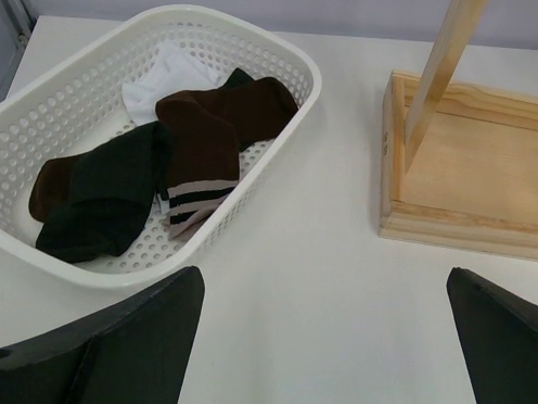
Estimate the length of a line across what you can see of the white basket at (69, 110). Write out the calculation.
True span ~ 35.6 cm
Edge pixels: (0, 247), (297, 49)
Span in the image = sqrt((297 - 0)**2 + (247 - 49)**2) = 357 px
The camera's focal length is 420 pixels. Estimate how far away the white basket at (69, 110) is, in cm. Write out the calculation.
Depth = focal length * true span / span in the image = 420 * 35.6 / 357 = 41.9 cm
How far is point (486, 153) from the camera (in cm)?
57.3
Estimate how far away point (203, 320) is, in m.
0.399
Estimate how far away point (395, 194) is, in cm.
45.1
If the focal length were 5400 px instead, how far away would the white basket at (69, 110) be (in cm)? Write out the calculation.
Depth = focal length * true span / span in the image = 5400 * 35.6 / 357 = 538.5 cm
